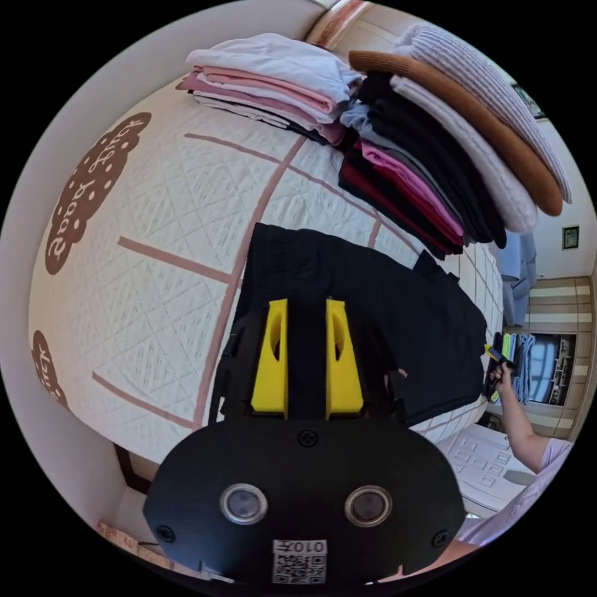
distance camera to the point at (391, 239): 0.273 metres
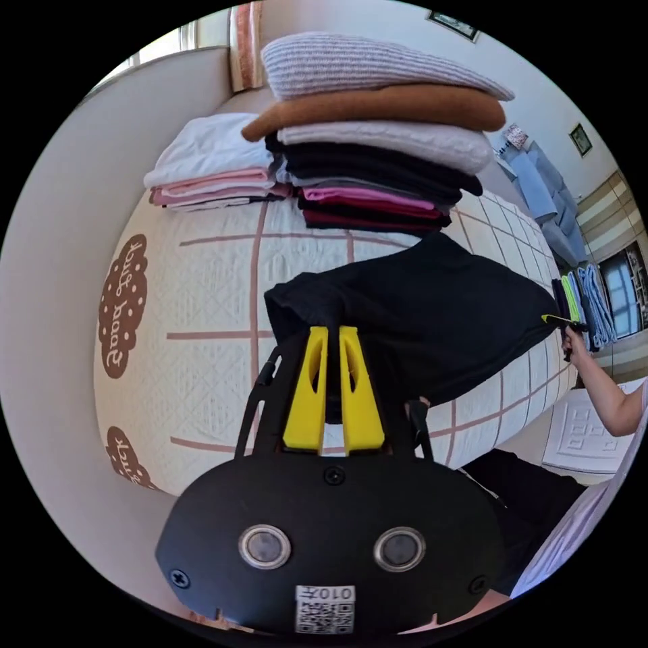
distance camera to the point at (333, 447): 0.265 metres
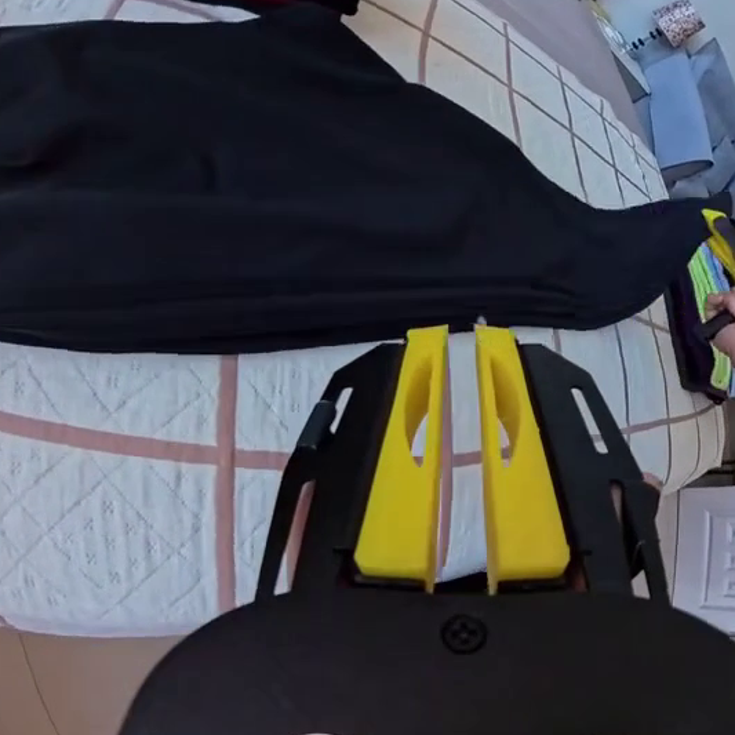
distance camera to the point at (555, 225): 0.421 metres
